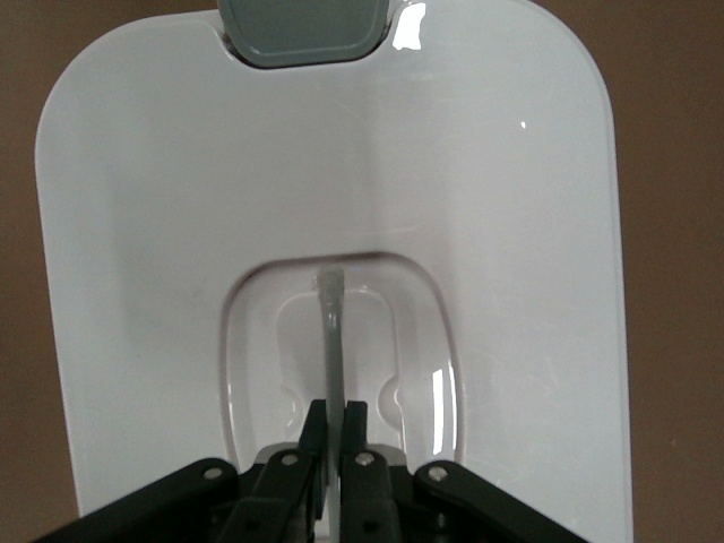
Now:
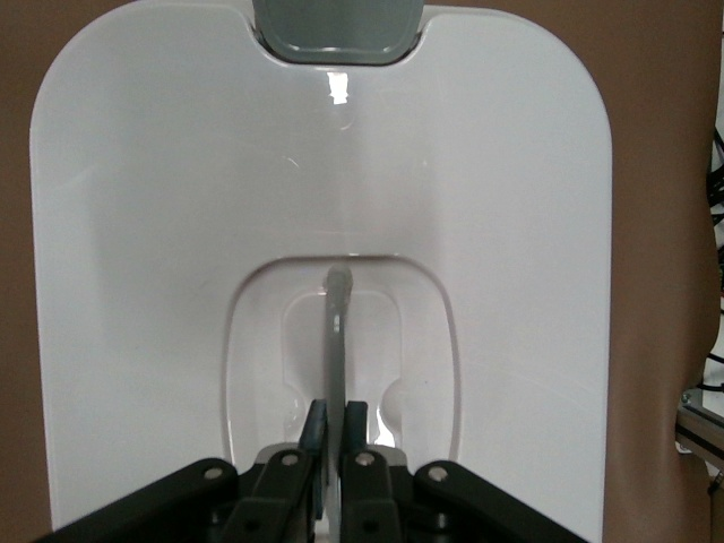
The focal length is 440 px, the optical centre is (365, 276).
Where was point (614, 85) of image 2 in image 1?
out of view
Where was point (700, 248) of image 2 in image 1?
out of view
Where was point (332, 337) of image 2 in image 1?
moved
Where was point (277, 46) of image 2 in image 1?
moved
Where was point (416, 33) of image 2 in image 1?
moved
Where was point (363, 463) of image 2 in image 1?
on the gripper
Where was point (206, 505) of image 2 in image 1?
on the gripper
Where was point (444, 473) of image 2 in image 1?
on the gripper
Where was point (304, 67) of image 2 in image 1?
moved
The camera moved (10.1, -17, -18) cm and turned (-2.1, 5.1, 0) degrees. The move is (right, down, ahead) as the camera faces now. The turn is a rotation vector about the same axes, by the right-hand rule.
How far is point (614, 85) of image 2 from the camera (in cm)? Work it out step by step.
Same point in image 1: out of view, so can't triangulate
Depth ≈ 45.4 cm
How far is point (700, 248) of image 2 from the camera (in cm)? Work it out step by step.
Same point in image 1: out of view, so can't triangulate
Depth ≈ 47.6 cm
